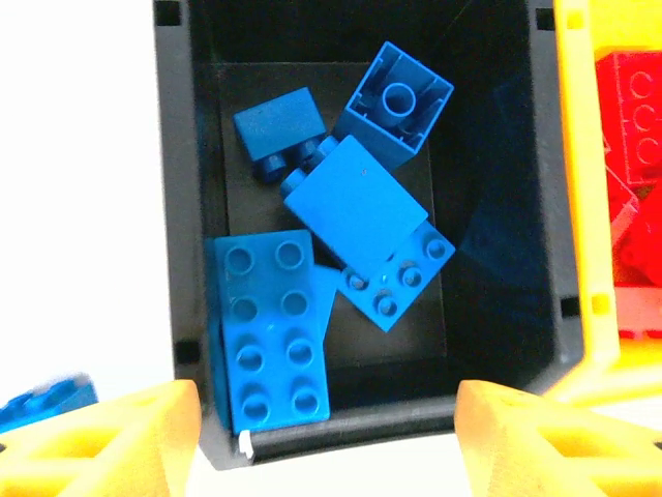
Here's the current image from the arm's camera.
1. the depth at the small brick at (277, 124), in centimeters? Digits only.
15.6
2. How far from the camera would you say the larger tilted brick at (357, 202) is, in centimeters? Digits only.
13.8
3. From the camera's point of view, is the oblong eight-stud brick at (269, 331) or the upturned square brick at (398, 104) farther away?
upturned square brick
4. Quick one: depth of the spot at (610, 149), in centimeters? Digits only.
19.3
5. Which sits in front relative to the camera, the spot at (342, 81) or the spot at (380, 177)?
spot at (380, 177)
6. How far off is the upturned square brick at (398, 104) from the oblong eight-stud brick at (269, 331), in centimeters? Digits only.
10.2
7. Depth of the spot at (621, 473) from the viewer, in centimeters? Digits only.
5.7
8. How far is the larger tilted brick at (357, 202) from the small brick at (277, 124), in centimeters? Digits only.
4.7
